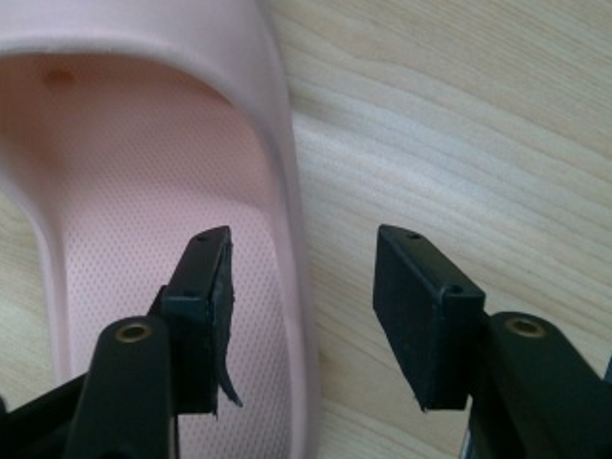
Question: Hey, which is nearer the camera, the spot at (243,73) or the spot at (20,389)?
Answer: spot at (243,73)

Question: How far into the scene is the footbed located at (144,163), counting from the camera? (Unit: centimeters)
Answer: 14.5

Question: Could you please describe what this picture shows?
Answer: A black two-fingered gripper is open above a pale pink slipper resting on a light wood-grain surface.

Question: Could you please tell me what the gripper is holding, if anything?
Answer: The gripper's jaws are open and nothing is held between them.

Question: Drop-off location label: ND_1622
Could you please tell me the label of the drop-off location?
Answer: ND_1622

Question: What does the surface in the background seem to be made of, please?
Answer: It seems to be made of light-coloured wood or a wood-effect material.

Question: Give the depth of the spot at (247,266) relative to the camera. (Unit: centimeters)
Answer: 13.7

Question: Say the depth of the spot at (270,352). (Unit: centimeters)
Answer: 13.4

